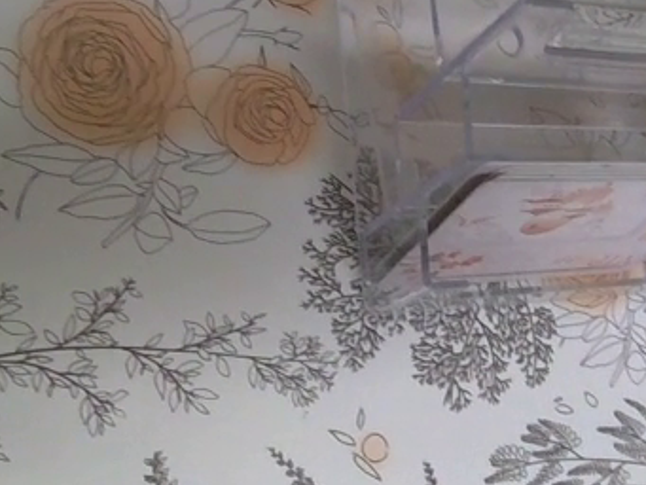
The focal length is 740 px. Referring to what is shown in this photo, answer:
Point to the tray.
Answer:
(607, 46)

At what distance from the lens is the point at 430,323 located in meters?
0.202

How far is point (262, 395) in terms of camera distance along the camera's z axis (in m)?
0.182

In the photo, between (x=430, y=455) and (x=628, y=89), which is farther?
(x=628, y=89)

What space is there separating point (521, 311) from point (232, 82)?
0.105 m

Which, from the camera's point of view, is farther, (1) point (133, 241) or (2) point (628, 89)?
(2) point (628, 89)

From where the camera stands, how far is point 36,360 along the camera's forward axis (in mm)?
163

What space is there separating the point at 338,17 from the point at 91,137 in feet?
0.246

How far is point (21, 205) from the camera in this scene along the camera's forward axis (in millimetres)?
165

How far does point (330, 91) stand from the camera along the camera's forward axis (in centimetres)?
19.8

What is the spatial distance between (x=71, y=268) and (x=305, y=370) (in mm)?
62

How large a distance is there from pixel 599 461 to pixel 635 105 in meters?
0.113

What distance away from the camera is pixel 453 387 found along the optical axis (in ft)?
0.665

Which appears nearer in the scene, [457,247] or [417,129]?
[457,247]

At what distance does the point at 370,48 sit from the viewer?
0.204 m

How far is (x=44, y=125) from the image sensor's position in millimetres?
168

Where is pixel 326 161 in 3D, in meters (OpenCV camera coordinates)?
(0.001, -0.021, 0.195)

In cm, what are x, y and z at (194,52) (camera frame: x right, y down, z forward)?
(-3.3, -4.8, 18.4)
